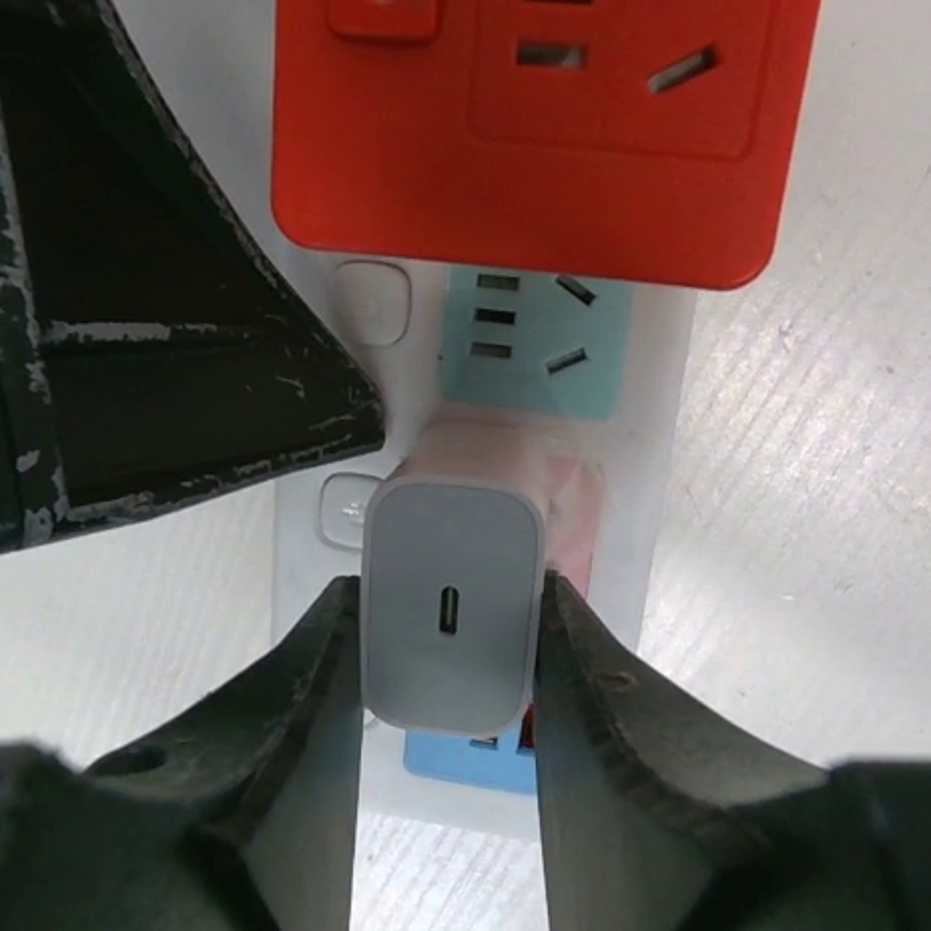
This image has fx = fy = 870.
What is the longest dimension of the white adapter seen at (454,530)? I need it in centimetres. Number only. 5.3
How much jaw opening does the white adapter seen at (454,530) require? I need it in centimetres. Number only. 2.7
